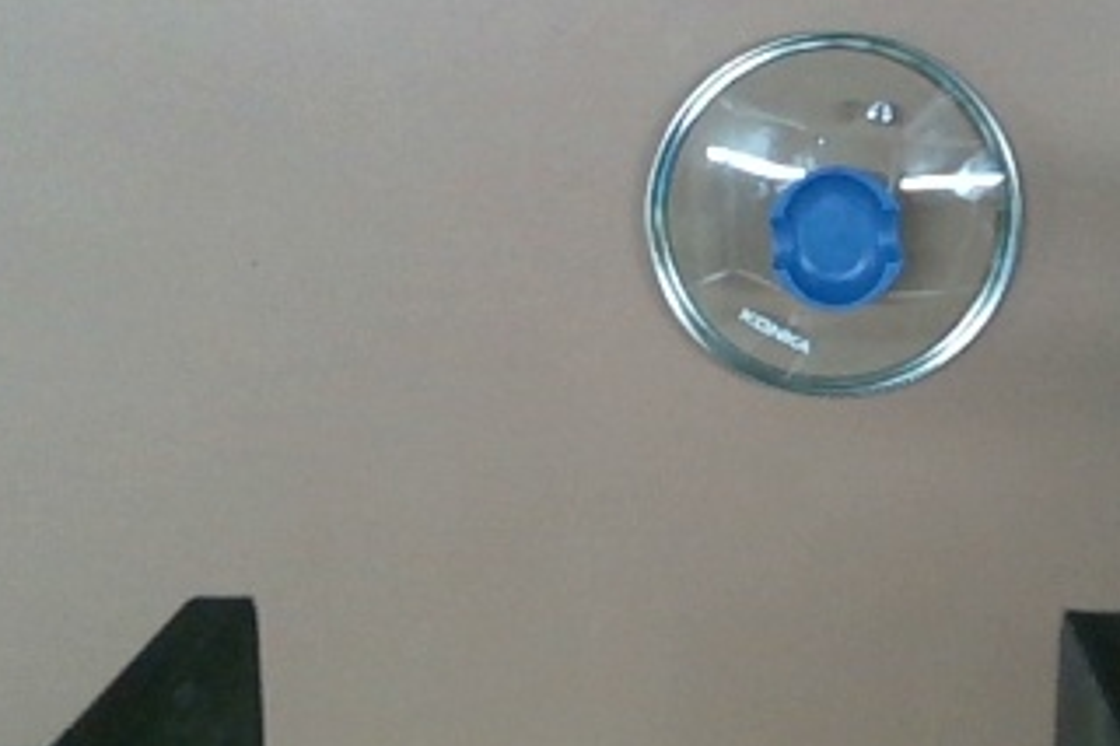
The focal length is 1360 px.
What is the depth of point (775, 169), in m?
0.631
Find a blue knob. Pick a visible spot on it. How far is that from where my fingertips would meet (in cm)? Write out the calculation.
Where the fingertips would meet: at (660, 689), depth ≈ 16.4 cm
Blue knob: at (841, 250), depth ≈ 57.5 cm
Forward = object depth - fingertip depth = 57.5 - 16.4 = 41.1 cm
Right of the fingertips ≈ 5.1 cm
Down from the fingertips ≈ -3.1 cm
Straight-line distance = √(forward² + right² + down²) = √(41.1² + 5.1² + (-3.1)²) = 41.5 cm
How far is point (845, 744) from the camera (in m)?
0.672
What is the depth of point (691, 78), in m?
0.628
